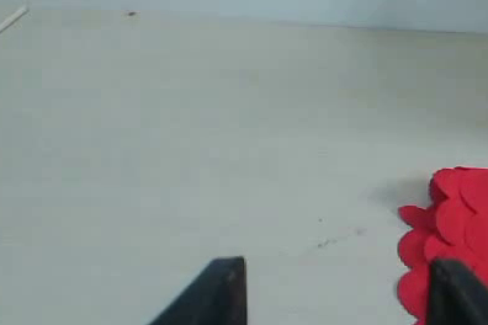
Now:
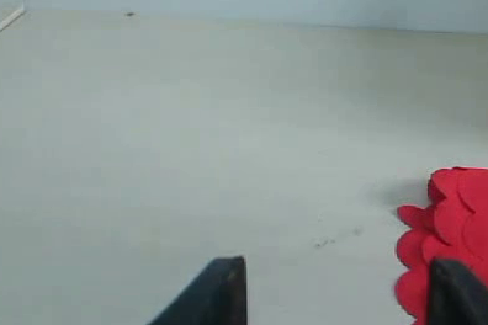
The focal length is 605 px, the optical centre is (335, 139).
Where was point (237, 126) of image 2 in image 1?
[239, 126]
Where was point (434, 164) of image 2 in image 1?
[436, 164]
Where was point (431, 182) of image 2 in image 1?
[433, 182]
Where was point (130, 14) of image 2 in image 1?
[131, 13]
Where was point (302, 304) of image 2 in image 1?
[306, 308]
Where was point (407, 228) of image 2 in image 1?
[409, 228]
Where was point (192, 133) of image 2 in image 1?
[194, 133]
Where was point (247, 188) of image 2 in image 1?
[249, 189]
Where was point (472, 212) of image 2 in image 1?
[479, 214]
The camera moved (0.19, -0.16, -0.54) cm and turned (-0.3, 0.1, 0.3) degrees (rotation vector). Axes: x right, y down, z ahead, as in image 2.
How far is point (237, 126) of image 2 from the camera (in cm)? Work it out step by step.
Match in image 1: (239, 126)
Lens distortion: small
Corrected for the turn = (239, 126) rotated by (0.3, -0.1, -0.3) degrees = (238, 123)
Disparity in y = 123 - 126 = -3 px, too small to triangulate
Estimated depth ≈ 38.2 cm
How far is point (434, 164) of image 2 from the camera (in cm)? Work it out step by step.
Match in image 1: (436, 164)
Lens distortion: small
Corrected for the turn = (436, 164) rotated by (0.3, -0.1, -0.3) degrees = (435, 160)
Disparity in y = 160 - 164 = -4 px, too small to triangulate
Estimated depth ≈ 35.2 cm
